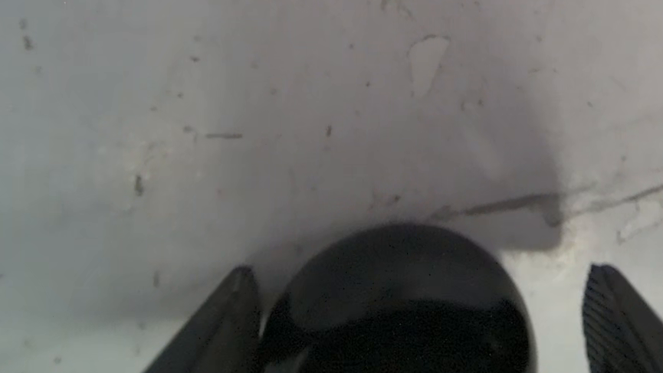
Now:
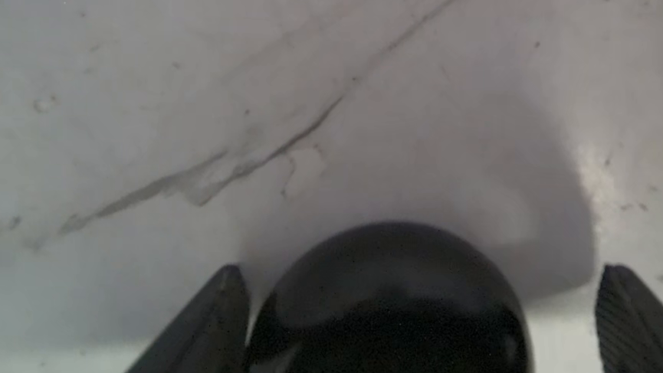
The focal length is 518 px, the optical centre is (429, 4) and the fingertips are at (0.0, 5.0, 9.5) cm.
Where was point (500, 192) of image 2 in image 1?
out of view
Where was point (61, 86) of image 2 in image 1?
[491, 94]
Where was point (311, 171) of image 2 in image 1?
[647, 221]
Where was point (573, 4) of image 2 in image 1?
out of view
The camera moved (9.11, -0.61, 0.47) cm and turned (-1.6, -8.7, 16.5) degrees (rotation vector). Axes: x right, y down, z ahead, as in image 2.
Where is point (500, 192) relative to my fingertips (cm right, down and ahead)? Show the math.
Same point in image 1: out of view, so can't triangulate
Depth ~ 9.8 cm
Right of the camera ~ 1.3 cm
Down from the camera ~ 3.3 cm
Offset = (right, down, depth) - fingertips = (1.3, 3.3, 9.8) - (0.0, 5.0, 9.5) = (1.3, -1.7, 0.3) cm
Between the fingers? maybe
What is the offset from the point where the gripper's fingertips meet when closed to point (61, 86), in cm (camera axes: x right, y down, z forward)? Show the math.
Same point in image 1: (491, 94)
Lens distortion: small
Corrected for the turn = (491, 94) rotated by (1.6, 8.7, -16.5) degrees = (593, 49)
Parallax in x = 593 - 61 = 532 px
Pixels from centre = 593 - 429 = 164 px
Depth = (focal length * move right - pixels from centre * move ahead) / parallax = (518 * 9.11 - 164 * 0.47) / 532 = (4718.98 - 77.08) / 532 = 4641.9 / 532 = 8.7 cm
Right of the camera = (x - centre x) * depth / focal length = (61 - 429) * 8.7 / 518 = -6.2 cm
Down from the camera = (y - centre y) * depth / focal length = (86 - 4) * 8.7 / 518 = 1.4 cm
Offset = (right, down, depth) - fingertips = (-6.2, 1.4, 8.7) - (0.0, 5.0, 9.5) = (-6.2, -3.6, -0.8) cm
Between the fingers? no
